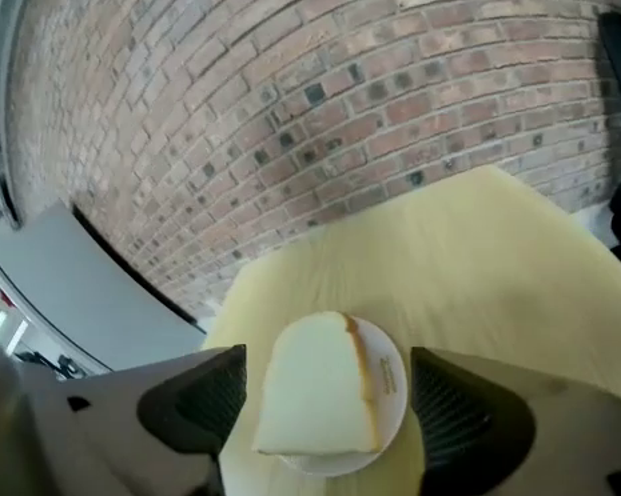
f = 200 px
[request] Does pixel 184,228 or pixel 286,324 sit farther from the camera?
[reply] Pixel 184,228 is the more distant one.
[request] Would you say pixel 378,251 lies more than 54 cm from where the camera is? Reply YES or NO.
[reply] NO
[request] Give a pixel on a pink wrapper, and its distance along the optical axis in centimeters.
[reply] I can't spot any pink wrapper.
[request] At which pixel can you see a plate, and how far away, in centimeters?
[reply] 395,391, 13.8 cm
